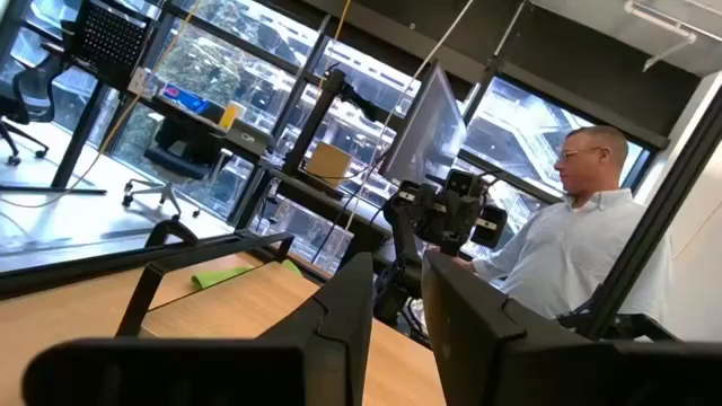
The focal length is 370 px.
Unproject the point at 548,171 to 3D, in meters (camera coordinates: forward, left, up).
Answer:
(3.303, -1.676, 0.318)

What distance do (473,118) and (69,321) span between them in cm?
342.1

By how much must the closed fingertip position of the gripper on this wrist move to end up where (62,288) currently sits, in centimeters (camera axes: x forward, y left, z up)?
(30.7, 35.9, -7.5)

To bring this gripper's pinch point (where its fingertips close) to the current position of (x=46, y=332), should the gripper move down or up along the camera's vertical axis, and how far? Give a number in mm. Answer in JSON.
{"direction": "down", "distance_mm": 102}

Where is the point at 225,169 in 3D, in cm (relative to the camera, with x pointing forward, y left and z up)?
(343.8, 131.7, 35.1)

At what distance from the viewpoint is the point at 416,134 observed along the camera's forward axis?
111.0cm

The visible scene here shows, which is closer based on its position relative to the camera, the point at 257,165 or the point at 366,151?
the point at 257,165

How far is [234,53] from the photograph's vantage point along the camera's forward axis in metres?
3.44

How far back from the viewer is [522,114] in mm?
3313

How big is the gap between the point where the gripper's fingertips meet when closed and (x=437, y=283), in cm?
2.3

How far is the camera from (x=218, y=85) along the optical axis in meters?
3.46

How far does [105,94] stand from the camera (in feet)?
7.13

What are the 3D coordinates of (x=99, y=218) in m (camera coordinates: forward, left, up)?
(2.383, 1.746, -0.075)

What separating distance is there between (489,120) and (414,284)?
299.4 cm

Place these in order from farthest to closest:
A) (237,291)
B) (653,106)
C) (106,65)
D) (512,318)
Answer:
1. (653,106)
2. (106,65)
3. (237,291)
4. (512,318)

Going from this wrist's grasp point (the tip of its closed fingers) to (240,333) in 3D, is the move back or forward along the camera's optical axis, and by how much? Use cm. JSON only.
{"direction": "forward", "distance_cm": 12.2}

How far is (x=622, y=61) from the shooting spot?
122.27 inches

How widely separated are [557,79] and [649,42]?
68.9 cm

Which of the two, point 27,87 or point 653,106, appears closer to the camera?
point 27,87

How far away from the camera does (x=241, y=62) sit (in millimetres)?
3439

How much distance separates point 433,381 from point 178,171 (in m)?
3.12

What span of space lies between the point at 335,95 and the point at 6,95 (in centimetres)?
243.0

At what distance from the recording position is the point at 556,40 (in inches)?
125.36

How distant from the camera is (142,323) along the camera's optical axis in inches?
7.50

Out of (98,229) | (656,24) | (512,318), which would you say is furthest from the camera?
(656,24)

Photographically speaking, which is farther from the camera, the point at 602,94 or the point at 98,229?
the point at 602,94

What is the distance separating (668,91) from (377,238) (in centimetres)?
333.7
